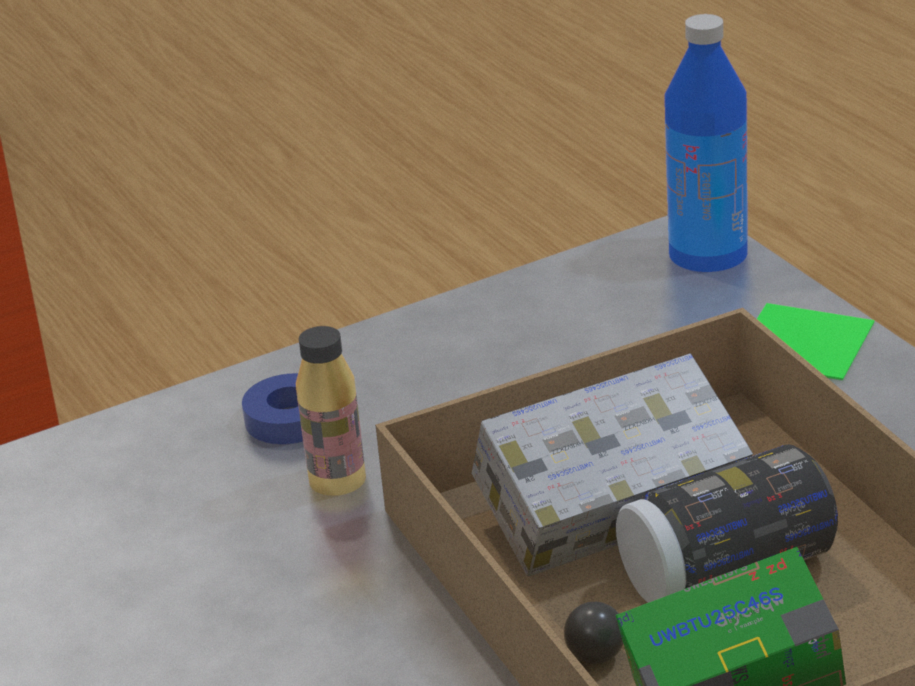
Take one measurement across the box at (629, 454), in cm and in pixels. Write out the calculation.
Actual size: about 17.8 cm
Edge pixels: (489, 504), (731, 419)
Size in the image = sqrt((731 - 489)^2 + (504 - 419)^2) = 256 px
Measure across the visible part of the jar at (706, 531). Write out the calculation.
Actual size: about 14.6 cm
Edge pixels: (622, 559), (831, 490)
Size in the image = sqrt((831 - 622)^2 + (559 - 490)^2) = 220 px
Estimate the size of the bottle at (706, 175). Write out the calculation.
Actual size: about 21.7 cm
Edge pixels: (703, 14), (709, 271)
Size in the image = sqrt((709 - 703)^2 + (271 - 14)^2) = 257 px
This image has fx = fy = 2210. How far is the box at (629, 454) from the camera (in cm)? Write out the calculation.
Depth = focal length * actual size / size in the image = 2210 * 17.8 / 256 = 153.7 cm
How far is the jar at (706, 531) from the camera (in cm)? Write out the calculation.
Depth = focal length * actual size / size in the image = 2210 * 14.6 / 220 = 146.7 cm
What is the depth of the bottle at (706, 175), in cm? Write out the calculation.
Depth = focal length * actual size / size in the image = 2210 * 21.7 / 257 = 186.6 cm
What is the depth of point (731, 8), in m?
4.571
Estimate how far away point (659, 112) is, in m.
4.182
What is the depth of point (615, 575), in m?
1.503
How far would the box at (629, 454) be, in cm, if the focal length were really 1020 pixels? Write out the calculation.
Depth = focal length * actual size / size in the image = 1020 * 17.8 / 256 = 70.9 cm
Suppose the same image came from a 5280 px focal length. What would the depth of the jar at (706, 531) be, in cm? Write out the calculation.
Depth = focal length * actual size / size in the image = 5280 * 14.6 / 220 = 350.4 cm
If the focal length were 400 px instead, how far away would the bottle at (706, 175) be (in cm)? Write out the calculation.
Depth = focal length * actual size / size in the image = 400 * 21.7 / 257 = 33.8 cm
